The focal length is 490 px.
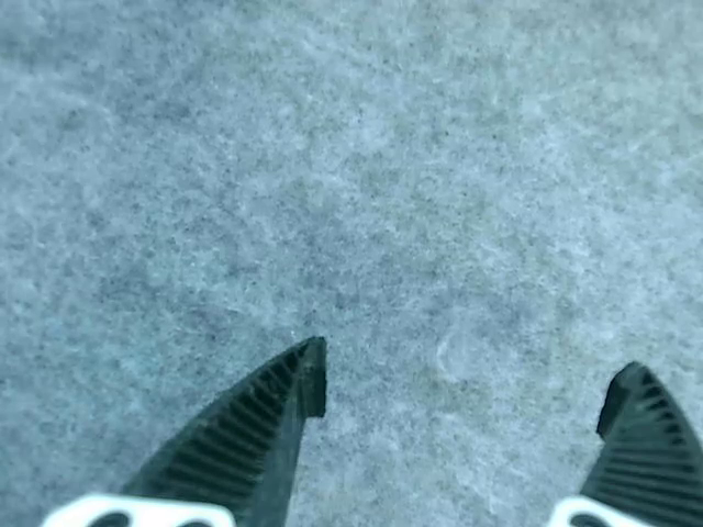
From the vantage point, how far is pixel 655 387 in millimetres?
96

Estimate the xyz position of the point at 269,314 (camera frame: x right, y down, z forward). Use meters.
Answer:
(-0.026, 0.014, 0.139)

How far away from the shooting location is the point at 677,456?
81 millimetres

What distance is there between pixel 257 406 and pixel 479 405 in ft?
0.226

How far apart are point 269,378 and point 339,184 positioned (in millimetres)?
64

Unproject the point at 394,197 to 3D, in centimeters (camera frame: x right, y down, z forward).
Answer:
(0.9, -2.0, 14.6)

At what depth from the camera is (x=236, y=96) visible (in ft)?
0.491

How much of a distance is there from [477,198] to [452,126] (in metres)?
0.024

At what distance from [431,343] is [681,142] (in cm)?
10.4

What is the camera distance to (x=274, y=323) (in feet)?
0.455

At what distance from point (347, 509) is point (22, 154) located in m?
0.136

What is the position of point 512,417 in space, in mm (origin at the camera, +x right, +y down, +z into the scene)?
(42, 43, 139)

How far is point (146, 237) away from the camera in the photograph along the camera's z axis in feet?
0.462

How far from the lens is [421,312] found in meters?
0.141

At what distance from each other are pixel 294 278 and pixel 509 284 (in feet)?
0.202

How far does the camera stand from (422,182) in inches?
5.81

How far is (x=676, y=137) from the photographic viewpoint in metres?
0.158

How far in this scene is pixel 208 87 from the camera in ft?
0.491
